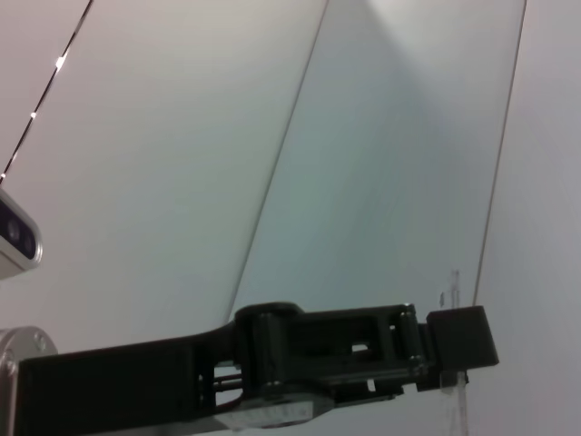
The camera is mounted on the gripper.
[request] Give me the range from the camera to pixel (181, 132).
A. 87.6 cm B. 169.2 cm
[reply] A. 87.6 cm
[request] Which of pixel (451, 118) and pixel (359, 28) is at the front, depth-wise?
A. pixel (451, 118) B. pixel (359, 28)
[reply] A. pixel (451, 118)
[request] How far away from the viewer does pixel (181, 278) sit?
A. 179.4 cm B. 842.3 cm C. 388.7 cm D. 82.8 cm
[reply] D. 82.8 cm
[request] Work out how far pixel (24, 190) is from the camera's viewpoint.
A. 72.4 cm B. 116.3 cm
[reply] A. 72.4 cm
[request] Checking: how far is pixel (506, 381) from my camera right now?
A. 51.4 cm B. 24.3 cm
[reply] A. 51.4 cm
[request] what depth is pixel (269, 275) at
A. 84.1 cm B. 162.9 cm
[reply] A. 84.1 cm
